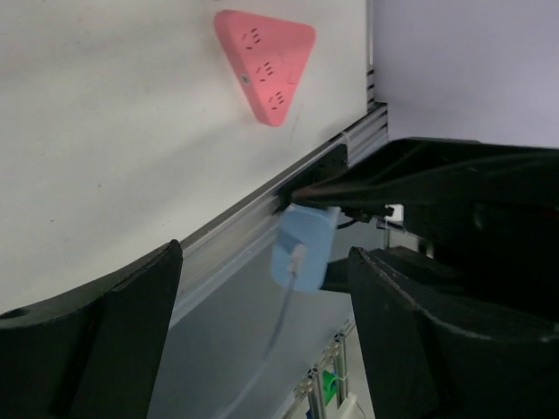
Is the spot at pixel (52,190) more than 20 in from where the picture was taken? No
What's the straight distance from the spot at pixel (52,190) over to the spot at pixel (107,201)? I need it in inches. Answer in a sentence. It's about 2.1 in.
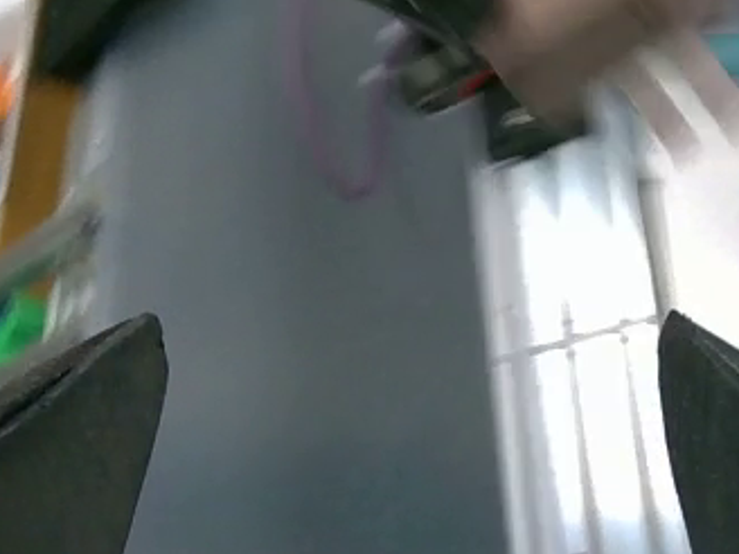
Is the spot at pixel (604,244) more than 30 in from where the picture was taken? No
What's the straight distance from the spot at pixel (429,61) over to the spot at pixel (210,413)? I need it in inches. Answer in a sentence. It's about 11.0 in.
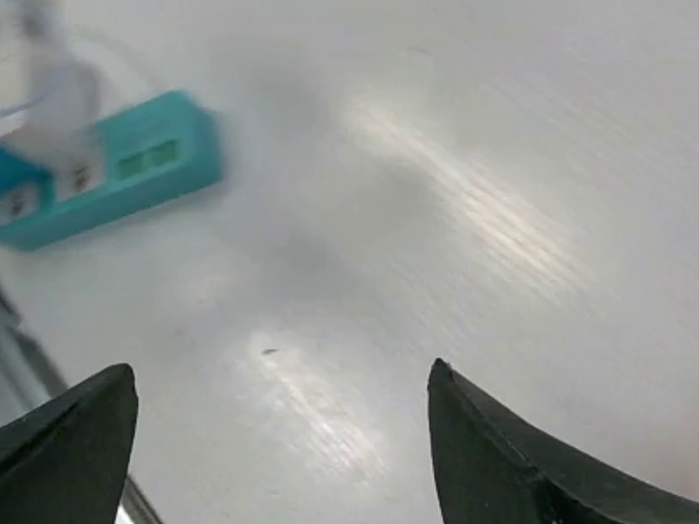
Is the spot at pixel (630,308) more than 18 in from where the picture was taken? No
What's the straight distance from the spot at pixel (599,365) over to the spot at pixel (554,70)? I need it in inches. Answer in a sentence. It's about 5.8 in.
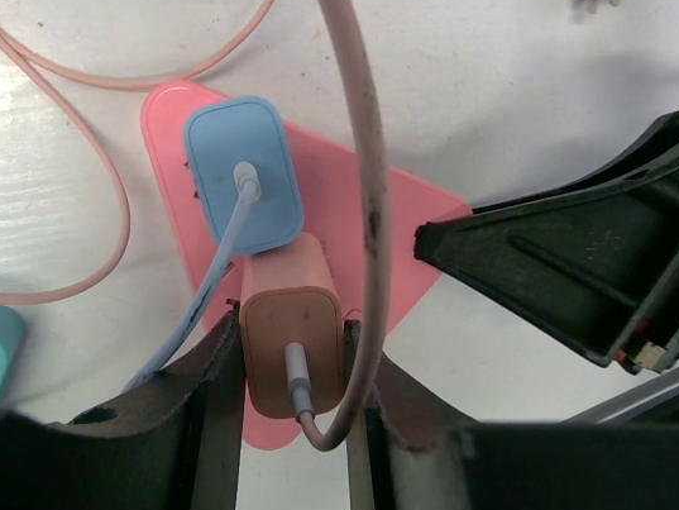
Is the spot at pixel (581,238) more than 3.6 in from where the picture was taken? Yes
What's the straight distance from the spot at pixel (636,298) over to the spot at pixel (401,138)? I need it in inches. Answer in a sentence. It's about 4.9 in.
